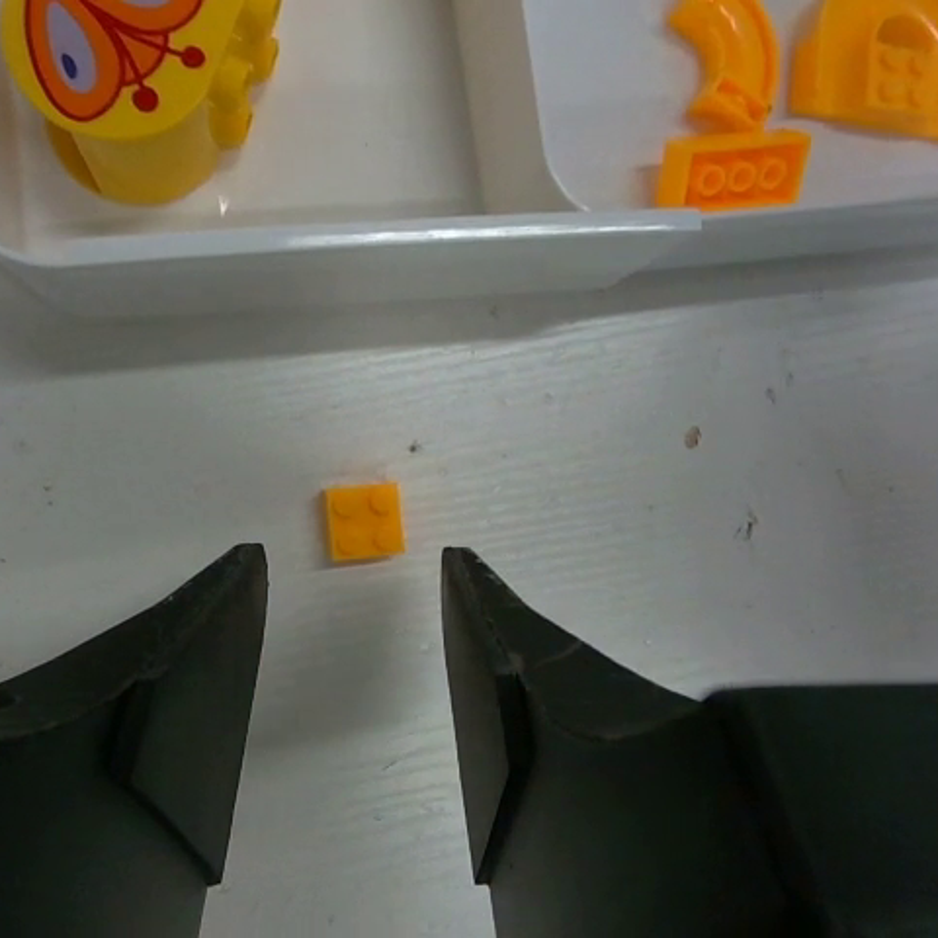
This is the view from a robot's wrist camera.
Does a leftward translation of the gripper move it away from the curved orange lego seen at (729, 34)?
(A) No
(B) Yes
(B) Yes
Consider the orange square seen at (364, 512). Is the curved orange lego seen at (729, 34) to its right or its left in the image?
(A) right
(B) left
(A) right
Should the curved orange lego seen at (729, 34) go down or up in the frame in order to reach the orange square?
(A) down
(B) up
(A) down
